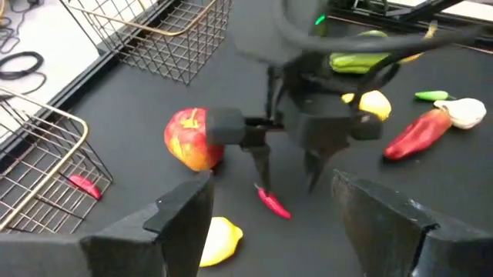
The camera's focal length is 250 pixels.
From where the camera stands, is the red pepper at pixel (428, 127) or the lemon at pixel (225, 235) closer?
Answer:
The lemon
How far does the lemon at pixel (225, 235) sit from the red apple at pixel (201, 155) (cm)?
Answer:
10.1 centimeters
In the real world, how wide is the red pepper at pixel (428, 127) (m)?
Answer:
0.040 meters
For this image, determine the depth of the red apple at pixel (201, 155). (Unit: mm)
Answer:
315 millimeters
